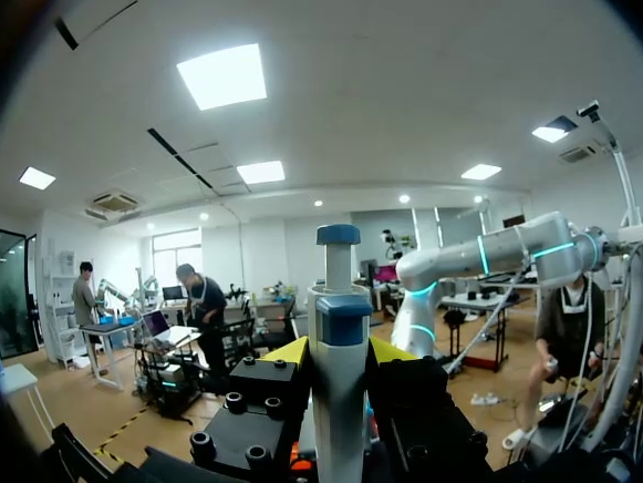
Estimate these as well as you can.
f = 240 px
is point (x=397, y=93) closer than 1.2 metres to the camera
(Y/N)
N

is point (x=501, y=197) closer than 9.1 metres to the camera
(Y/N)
Y

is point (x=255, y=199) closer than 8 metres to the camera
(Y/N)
Y

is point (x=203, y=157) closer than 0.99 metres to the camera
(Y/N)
N

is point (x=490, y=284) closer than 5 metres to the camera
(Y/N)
Y

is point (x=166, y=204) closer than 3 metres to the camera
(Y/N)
N

